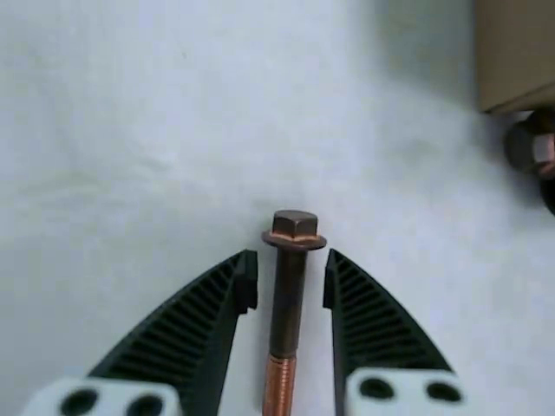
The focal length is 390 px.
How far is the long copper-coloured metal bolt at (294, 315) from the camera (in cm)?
14.1
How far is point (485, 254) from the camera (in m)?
0.138
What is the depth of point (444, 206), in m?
0.138
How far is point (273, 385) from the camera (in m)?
0.139
